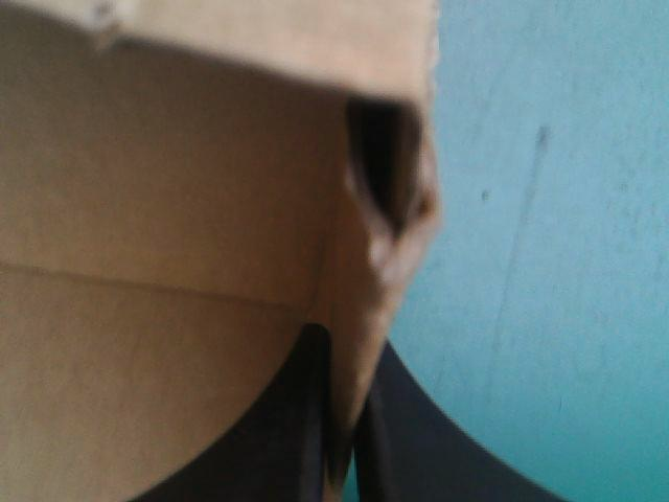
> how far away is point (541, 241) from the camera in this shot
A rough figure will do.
24cm
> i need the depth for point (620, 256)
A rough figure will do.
24cm
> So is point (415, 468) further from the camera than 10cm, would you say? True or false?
false
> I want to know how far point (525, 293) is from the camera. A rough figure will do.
24cm
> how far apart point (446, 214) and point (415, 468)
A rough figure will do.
18cm
